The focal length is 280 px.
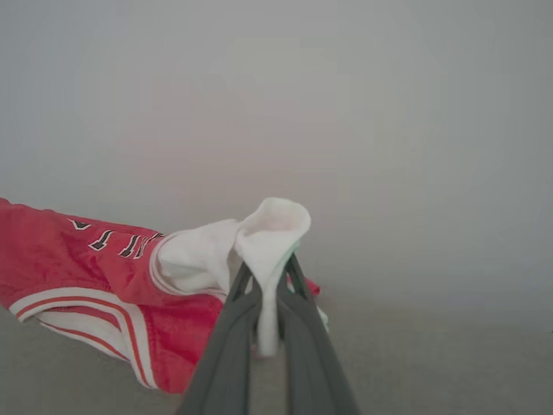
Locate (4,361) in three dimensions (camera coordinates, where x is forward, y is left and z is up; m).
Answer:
(0.289, 0.296, -0.168)

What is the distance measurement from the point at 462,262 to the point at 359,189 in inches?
7.30

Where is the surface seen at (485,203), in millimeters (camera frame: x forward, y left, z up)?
(344, -245, 4)

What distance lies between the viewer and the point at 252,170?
0.375 m

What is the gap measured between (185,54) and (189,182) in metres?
0.169

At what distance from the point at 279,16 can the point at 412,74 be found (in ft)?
0.449

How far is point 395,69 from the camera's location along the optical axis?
0.275m

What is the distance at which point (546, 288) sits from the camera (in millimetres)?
403

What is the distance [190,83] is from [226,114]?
5.2 cm

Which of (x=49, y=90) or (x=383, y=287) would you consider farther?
(x=383, y=287)

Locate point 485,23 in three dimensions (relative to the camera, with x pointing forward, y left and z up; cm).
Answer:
(24.0, -17.5, 15.4)

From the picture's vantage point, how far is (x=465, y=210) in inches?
13.93

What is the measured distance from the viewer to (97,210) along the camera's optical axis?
48.6 centimetres

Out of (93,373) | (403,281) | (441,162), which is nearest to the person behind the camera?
(93,373)

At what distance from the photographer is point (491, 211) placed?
0.348m

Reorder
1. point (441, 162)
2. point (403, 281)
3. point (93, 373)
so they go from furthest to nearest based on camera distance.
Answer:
point (403, 281) > point (441, 162) > point (93, 373)

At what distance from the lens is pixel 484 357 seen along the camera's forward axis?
0.284m

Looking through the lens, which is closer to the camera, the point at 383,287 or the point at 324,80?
the point at 324,80

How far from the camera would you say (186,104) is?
1.098 ft

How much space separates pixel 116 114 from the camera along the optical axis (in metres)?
0.360

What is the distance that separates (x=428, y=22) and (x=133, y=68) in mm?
303

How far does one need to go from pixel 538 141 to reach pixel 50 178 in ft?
2.184
